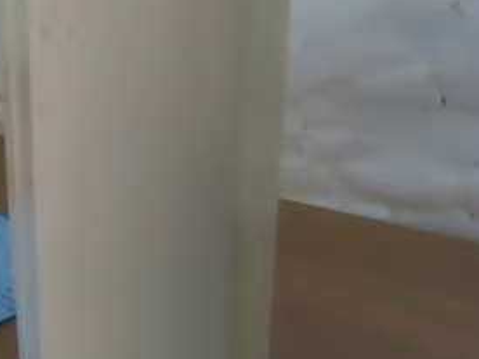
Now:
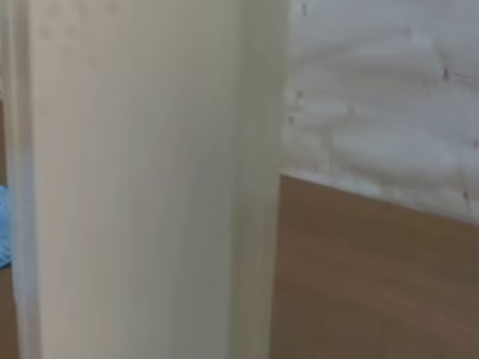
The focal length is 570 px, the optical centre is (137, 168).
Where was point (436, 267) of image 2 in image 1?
[447, 287]
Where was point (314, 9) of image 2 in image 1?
[314, 44]
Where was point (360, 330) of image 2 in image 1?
[376, 352]
